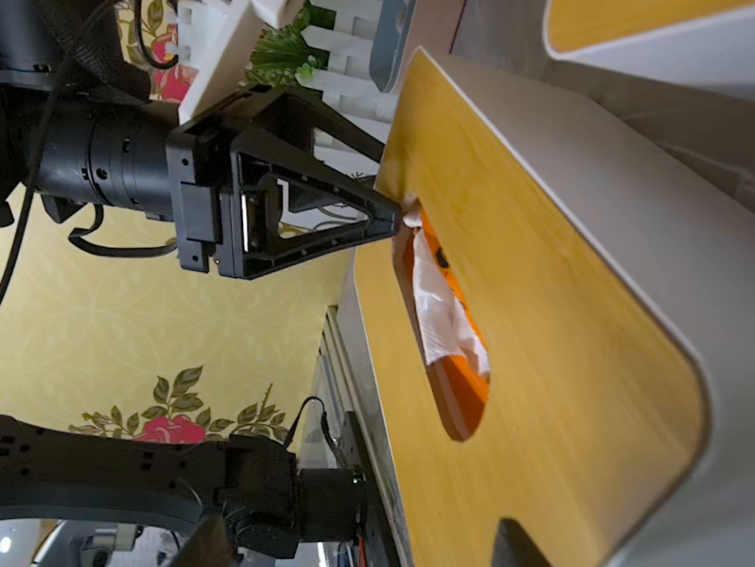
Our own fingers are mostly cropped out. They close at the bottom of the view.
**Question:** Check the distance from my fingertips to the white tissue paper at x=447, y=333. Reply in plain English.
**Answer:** About 9.0 cm from the white tissue paper at x=447, y=333.

